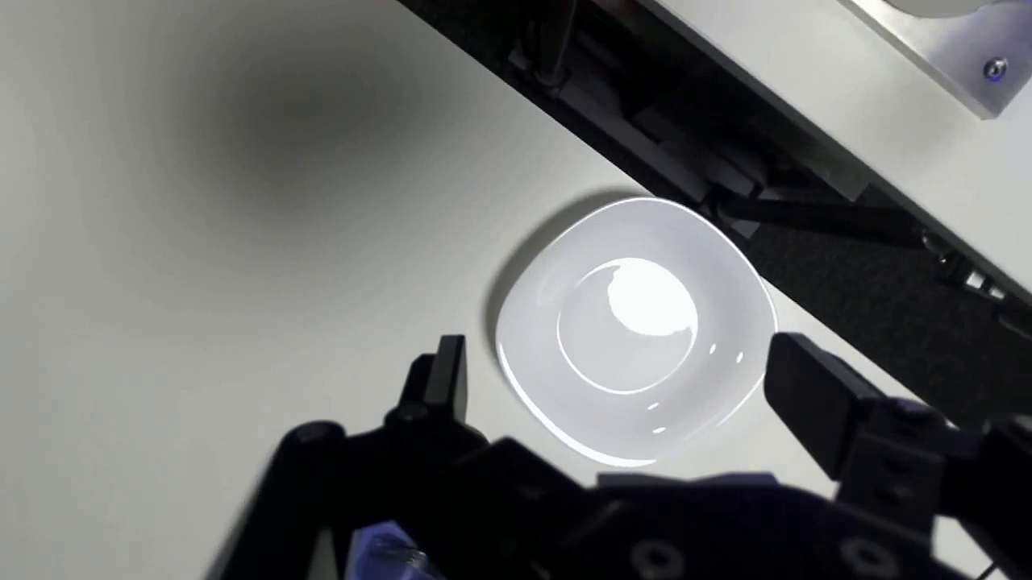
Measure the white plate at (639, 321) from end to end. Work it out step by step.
Physical size ~ 21.5 cm
Endpoints: (537, 418), (736, 247)
Apparent size = sqrt((736 - 537)**2 + (418 - 247)**2) = 262 px
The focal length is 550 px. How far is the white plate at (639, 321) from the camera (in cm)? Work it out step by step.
Depth = focal length * physical size / apparent size = 550 * 21.5 / 262 = 45.1 cm
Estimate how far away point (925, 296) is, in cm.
126.6
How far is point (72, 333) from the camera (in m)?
0.497
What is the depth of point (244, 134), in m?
0.461
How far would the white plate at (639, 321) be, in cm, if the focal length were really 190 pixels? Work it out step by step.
Depth = focal length * physical size / apparent size = 190 * 21.5 / 262 = 15.6 cm
